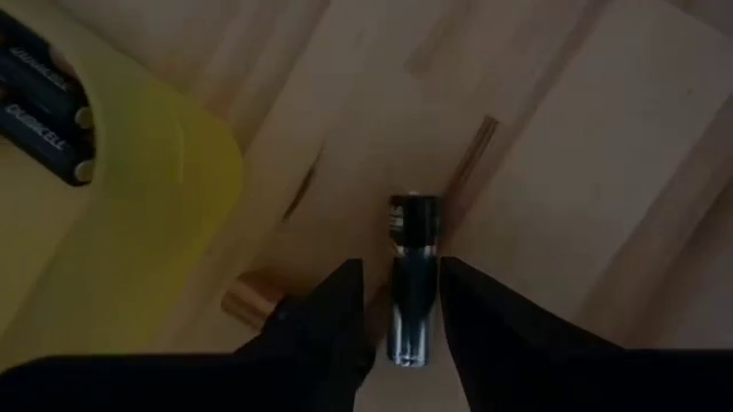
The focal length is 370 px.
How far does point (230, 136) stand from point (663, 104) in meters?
0.131

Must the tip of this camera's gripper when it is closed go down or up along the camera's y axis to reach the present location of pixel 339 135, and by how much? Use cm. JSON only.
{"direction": "up", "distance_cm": 4.2}

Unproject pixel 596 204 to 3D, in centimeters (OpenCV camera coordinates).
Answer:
(6.8, -0.2, 11.0)

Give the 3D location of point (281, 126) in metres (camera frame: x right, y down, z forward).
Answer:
(-0.028, -0.027, 0.119)

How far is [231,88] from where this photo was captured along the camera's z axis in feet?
0.395

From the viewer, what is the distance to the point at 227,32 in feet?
0.392

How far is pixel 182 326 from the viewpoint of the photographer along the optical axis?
0.416ft

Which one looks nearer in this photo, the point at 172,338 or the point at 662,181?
the point at 662,181

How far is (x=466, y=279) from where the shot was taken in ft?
0.282

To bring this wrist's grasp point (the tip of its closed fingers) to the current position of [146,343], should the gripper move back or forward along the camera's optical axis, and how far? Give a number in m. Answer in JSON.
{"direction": "forward", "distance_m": 0.019}

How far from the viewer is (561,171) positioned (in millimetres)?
110

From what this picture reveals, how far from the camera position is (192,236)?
0.384ft

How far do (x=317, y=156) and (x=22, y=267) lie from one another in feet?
0.377

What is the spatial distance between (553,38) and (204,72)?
10.9 cm

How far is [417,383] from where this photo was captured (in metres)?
0.119

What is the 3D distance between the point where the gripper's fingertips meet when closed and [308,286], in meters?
0.032

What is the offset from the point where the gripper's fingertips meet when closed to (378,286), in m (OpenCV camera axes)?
(-0.007, 0.006, 0.009)

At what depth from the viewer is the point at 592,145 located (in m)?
0.109

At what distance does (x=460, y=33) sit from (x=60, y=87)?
0.378 feet

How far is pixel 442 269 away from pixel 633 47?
0.085m

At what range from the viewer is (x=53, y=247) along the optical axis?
13.0 centimetres

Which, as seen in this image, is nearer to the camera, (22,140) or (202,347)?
(22,140)

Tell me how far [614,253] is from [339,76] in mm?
99

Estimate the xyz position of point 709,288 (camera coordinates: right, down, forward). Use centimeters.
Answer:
(10.0, 2.3, 10.7)
